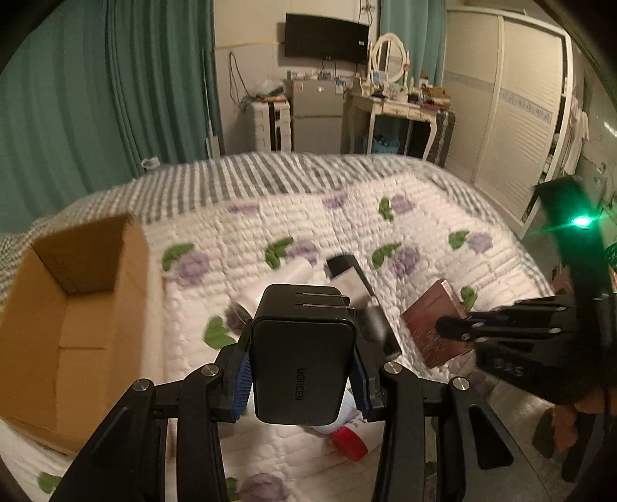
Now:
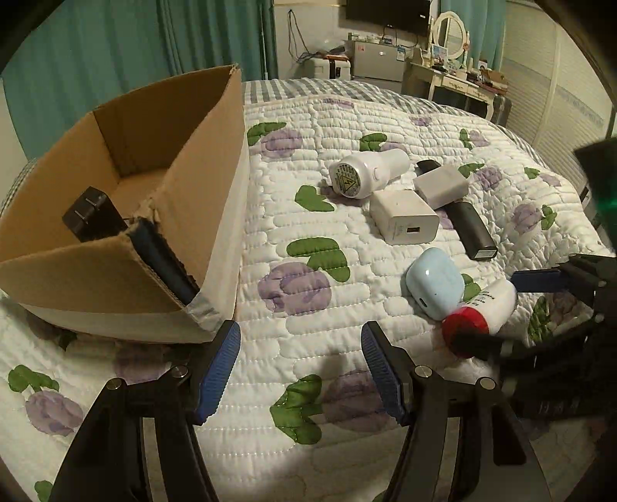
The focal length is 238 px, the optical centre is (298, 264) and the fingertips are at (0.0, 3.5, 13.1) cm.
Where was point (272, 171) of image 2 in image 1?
[185, 302]
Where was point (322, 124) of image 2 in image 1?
[227, 241]
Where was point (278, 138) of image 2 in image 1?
[187, 264]
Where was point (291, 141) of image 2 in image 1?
[199, 266]
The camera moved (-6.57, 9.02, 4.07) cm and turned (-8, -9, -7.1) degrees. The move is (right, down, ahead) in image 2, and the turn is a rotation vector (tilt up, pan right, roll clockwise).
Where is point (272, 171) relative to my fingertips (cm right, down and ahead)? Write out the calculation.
Match in image 1: (185, 302)
Lens distortion: too large to triangulate
Depth by eye ≈ 23.2 cm
Right of the camera ≈ -2.7 cm
Down from the camera ≈ -9.6 cm
Offset = (right, down, depth) − fingertips = (-2.7, -9.6, 23.2) − (0.0, 3.5, 13.1) = (-2.7, -13.1, 10.1) cm
Would closing now pinch that exact spot? no
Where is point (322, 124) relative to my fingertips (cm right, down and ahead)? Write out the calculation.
Match in image 1: (227, 241)
Lens distortion: too large to triangulate
Depth by eye ≈ 24.8 cm
Right of the camera ≈ 3.0 cm
Down from the camera ≈ -16.7 cm
Offset = (right, down, depth) − fingertips = (3.0, -16.7, 24.8) − (0.0, 3.5, 13.1) = (3.0, -20.2, 11.7) cm
Would closing now pinch that exact spot? no
